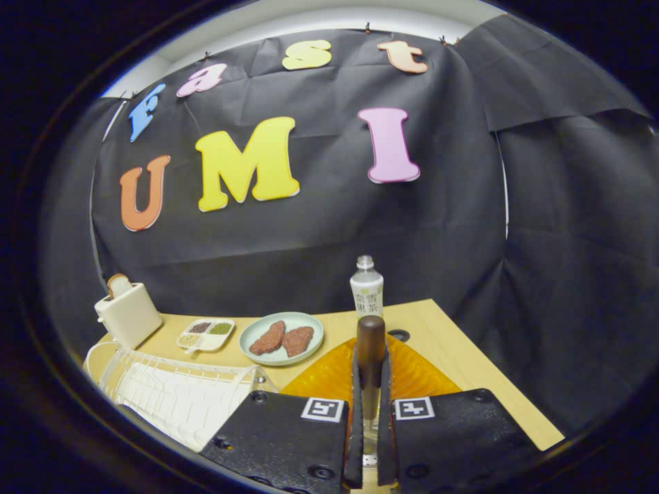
In the real scene, the wooden table at column 475, row 370 and the spoon at column 371, row 339 are separated by 317mm, point to point.
The distance between the lens and the pale green plate at column 254, row 331 is 497mm.
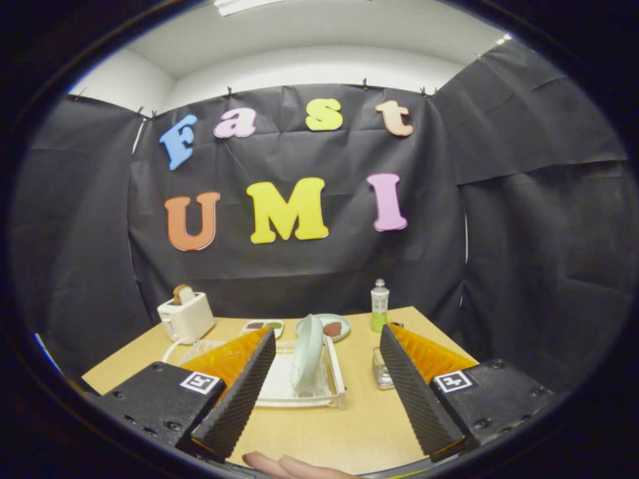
In the real scene, pixel column 265, row 219 and the white toaster at column 186, row 318 are separated by 565mm, point to point.
The distance between the lens and the small bottle at column 379, row 305 is 648mm.
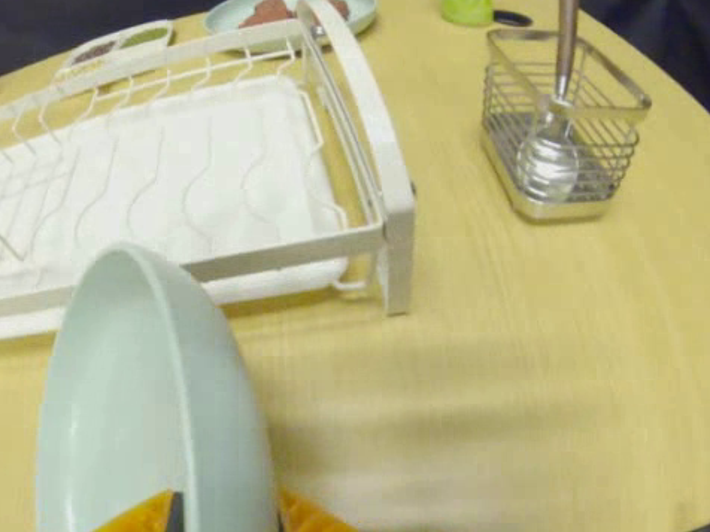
In the real scene, the table at column 572, row 385 and the dish rack at column 140, row 178 are separated by 320mm, point to point.
The distance between the lens and the basket at column 567, row 145 is 261mm.
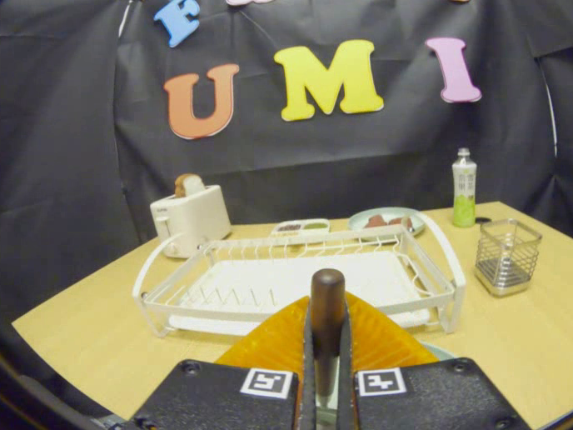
In the real scene, the green-and-white bottle at column 464, row 189 and the small divided tray at column 301, row 227 are separated by 441mm, point to point.
The distance between the lens and the spoon at column 327, row 292 is 109mm.
